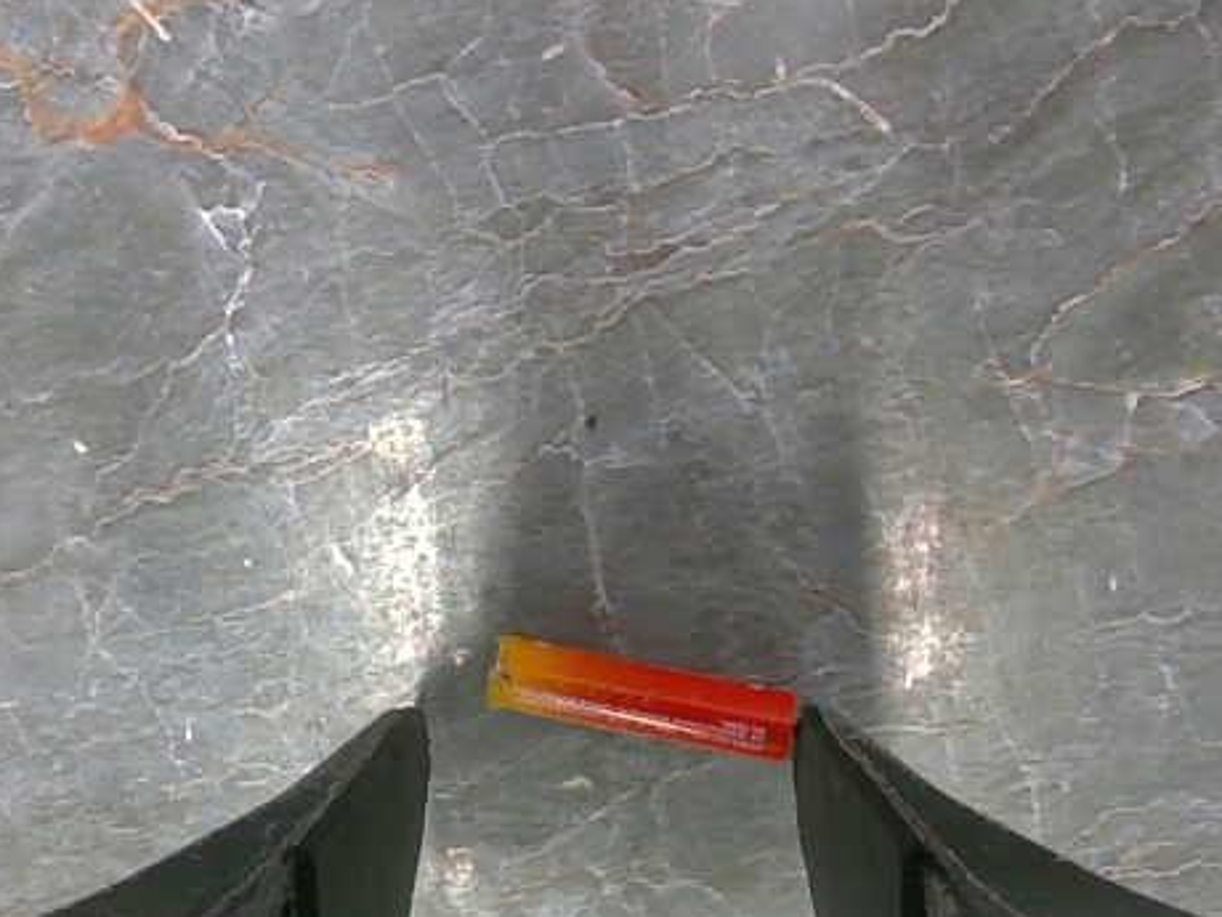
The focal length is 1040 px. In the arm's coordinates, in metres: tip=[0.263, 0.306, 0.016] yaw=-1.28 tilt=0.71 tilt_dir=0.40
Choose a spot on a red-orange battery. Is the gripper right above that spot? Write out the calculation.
Red-orange battery: pixel (641, 700)
Going straight down, the gripper lands at: (606, 740)
Offset right in the image: about 0.005 m
Offset up in the image: about 0.007 m
Image right, in the arm's axes = (cos(yaw), sin(yaw)) = (cos(-1.28), sin(-1.28)) = (0.287, -0.958)
Image up, in the arm's axes = (-sin(yaw), cos(yaw)) = (0.958, 0.287)
Move = offset right * image right + offset up * image up = 0.005 * (0.287, -0.958) + 0.007 * (0.958, 0.287) = (0.008, -0.003) m
Goal = tip + move = (0.263, 0.306) + (0.008, -0.003) = (0.271, 0.303) m
Distance to move = sqrt(0.008^2 + (-0.003)^2) = 0.009 m
Lined up (within 0.02 m)? 0.009 < 0.02, so yes
